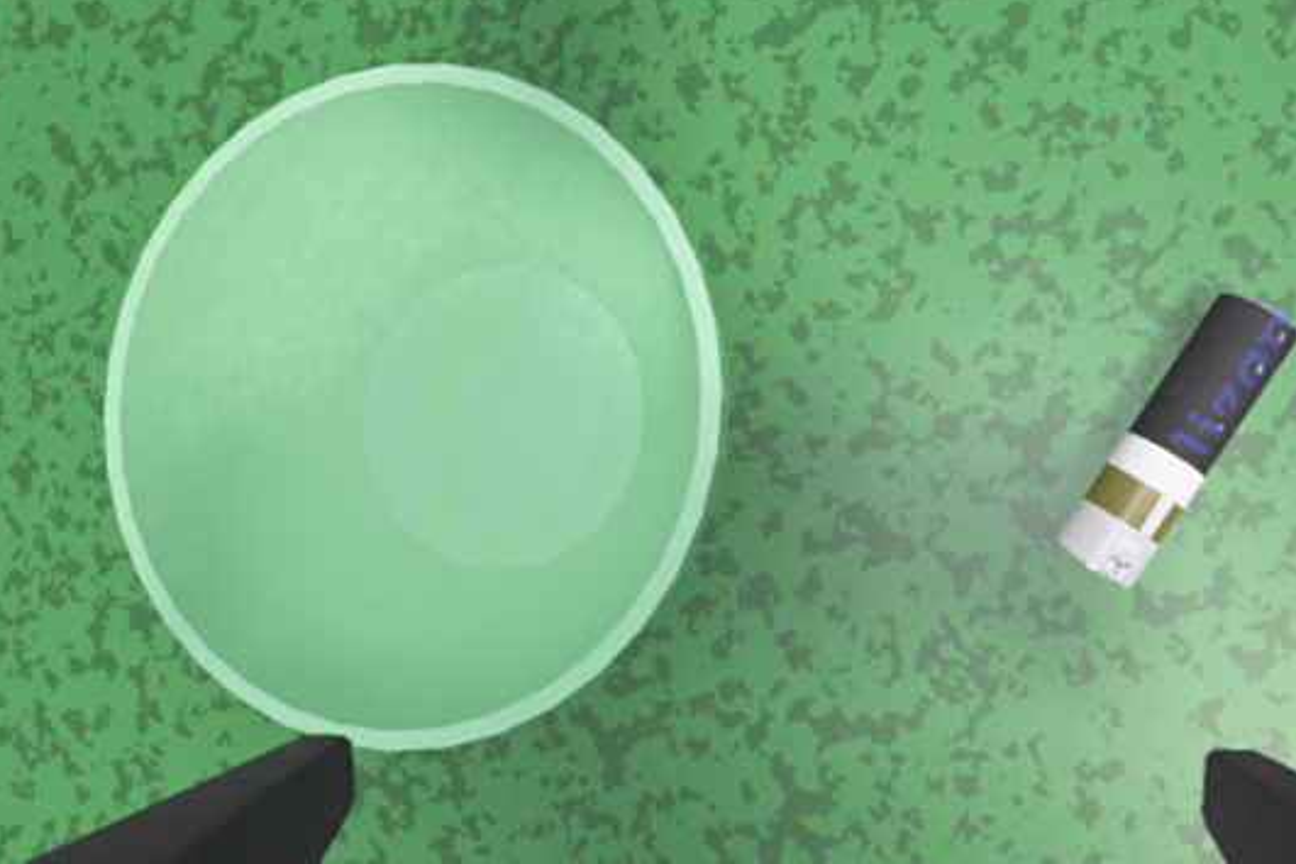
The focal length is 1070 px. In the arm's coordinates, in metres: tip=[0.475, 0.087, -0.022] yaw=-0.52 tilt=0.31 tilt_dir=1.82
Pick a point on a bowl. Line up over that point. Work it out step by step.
Bowl: pixel (416, 406)
Going straight down, the gripper lands at: (847, 687)
Offset right in the image ≈ -0.088 m
Offset up in the image ≈ 0.052 m
Image right, in the arm's axes = (cos(yaw), sin(yaw)) = (cos(-0.52), sin(-0.52)) = (0.868, -0.497)
Image up, in the arm's axes = (-sin(yaw), cos(yaw)) = (0.497, 0.868)
Move = offset right × image right + offset up × image up = -0.088 × (0.868, -0.497) + 0.052 × (0.497, 0.868) = (-0.051, 0.089) m
Target = tip + move = (0.475, 0.087) + (-0.051, 0.089) = (0.424, 0.176) m
Distance to move = √((-0.051)² + 0.089²) = 0.103 m
Already lined up (within 0.02 m)? 0.103 ≥ 0.02, so no
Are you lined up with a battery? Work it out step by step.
Battery: pixel (1177, 438)
Going straight down, the gripper lands at: (847, 687)
Offset right in the image ≈ 0.056 m
Offset up in the image ≈ 0.045 m
Image right, in the arm's axes = (cos(yaw), sin(yaw)) = (cos(-0.52), sin(-0.52)) = (0.868, -0.497)
Image up, in the arm's axes = (-sin(yaw), cos(yaw)) = (0.497, 0.868)
Move = offset right × image right + offset up × image up = 0.056 × (0.868, -0.497) + 0.045 × (0.497, 0.868) = (0.071, 0.011) m
Target = tip + move = (0.475, 0.087) + (0.071, 0.011) = (0.546, 0.098) m
Distance to move = √(0.071² + 0.011²) = 0.072 m
Lined up (within 0.02 m)? 0.072 ≥ 0.02, so no
